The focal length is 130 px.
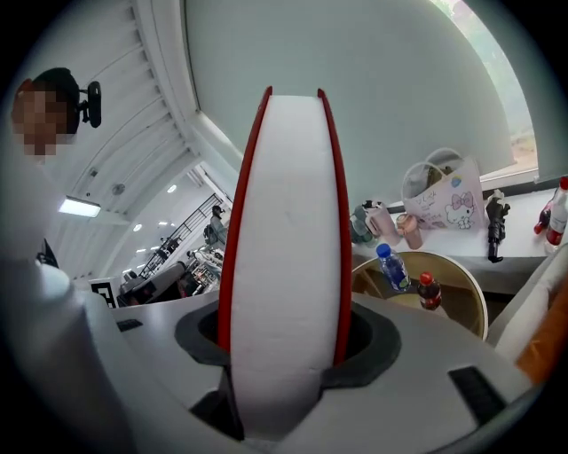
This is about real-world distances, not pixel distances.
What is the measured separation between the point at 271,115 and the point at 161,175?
311.6 centimetres

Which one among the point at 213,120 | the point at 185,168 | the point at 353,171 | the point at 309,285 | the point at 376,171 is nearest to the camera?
the point at 309,285

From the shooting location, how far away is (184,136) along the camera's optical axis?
166.2 cm

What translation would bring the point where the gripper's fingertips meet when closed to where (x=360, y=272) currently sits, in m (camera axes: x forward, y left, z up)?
(0.491, -0.394, -0.200)

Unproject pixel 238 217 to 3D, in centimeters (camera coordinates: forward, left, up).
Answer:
(6.9, 2.4, 0.2)

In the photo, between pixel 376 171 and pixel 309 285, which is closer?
pixel 309 285

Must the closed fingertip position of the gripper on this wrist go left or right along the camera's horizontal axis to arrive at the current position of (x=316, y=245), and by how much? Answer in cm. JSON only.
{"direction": "right", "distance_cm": 2.3}

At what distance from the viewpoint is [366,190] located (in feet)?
2.339

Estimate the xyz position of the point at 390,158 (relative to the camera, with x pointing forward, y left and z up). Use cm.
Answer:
(48.0, -48.7, 29.1)

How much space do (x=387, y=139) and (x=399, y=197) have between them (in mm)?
317

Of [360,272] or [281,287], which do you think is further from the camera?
[360,272]

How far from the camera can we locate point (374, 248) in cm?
67.5

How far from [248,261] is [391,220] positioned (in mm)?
698

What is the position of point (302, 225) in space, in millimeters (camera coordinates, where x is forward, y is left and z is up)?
(68, -9, -2)

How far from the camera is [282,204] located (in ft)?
0.231

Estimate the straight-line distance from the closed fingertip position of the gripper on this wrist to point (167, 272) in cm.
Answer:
20.1

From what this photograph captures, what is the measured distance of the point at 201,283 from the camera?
303.5 cm

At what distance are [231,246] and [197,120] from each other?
213.0 cm

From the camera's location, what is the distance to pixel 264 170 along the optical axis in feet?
0.249

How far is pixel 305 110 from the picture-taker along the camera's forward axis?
3.55 inches

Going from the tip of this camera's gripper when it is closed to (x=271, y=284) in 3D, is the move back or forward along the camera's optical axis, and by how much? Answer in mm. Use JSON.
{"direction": "back", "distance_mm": 45}

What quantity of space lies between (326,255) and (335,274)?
0.011 m

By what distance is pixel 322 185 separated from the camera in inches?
2.87

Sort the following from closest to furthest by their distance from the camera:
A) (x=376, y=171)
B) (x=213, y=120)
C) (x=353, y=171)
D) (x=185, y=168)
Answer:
(x=376, y=171) < (x=353, y=171) < (x=213, y=120) < (x=185, y=168)

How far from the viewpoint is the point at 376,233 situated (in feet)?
1.897

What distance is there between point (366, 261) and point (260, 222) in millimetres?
853

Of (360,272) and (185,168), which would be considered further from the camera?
(185,168)
